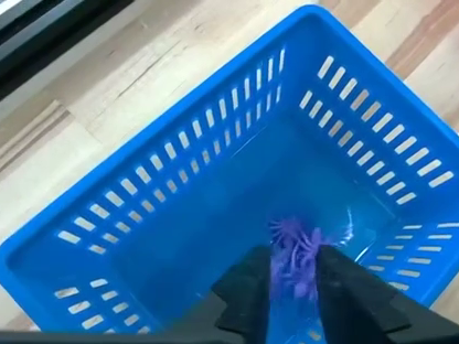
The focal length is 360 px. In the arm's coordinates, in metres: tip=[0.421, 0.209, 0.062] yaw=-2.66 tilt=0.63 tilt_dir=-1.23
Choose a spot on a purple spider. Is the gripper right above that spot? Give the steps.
Purple spider: at (294, 251)
Going straight down, the gripper lands at: (271, 277)
Offset right in the picture ≈ 0.011 m
Offset up in the picture ≈ 0.012 m
Picture right, in the arm's axes = (cos(yaw), sin(yaw)) = (cos(-2.66), sin(-2.66)) = (-0.886, -0.463)
Picture up, in the arm's axes = (-sin(yaw), cos(yaw)) = (0.463, -0.886)
Move = offset right × picture right + offset up × picture up = 0.011 × (-0.886, -0.463) + 0.012 × (0.463, -0.886) = (-0.004, -0.016) m
Goal = tip + move = (0.421, 0.209) + (-0.004, -0.016) = (0.417, 0.193) m
Length of the move = √((-0.004)² + (-0.016)²) = 0.016 m
Lined up (within 0.02 m)? 0.016 < 0.02, so yes
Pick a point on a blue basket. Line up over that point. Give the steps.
Blue basket: at (129, 210)
Going straight down, the gripper lands at: (271, 277)
Offset right in the picture ≈ -0.064 m
Offset up in the picture ≈ 0.025 m
Picture right, in the arm's axes = (cos(yaw), sin(yaw)) = (cos(-2.66), sin(-2.66)) = (-0.886, -0.463)
Picture up, in the arm's axes = (-sin(yaw), cos(yaw)) = (0.463, -0.886)
Move = offset right × picture right + offset up × picture up = -0.064 × (-0.886, -0.463) + 0.025 × (0.463, -0.886) = (0.068, 0.007) m
Goal = tip + move = (0.421, 0.209) + (0.068, 0.007) = (0.489, 0.216) m
Length of the move = √(0.068² + 0.007²) = 0.068 m
Lined up to begin with (within 0.02 m)? 0.068 ≥ 0.02, so no
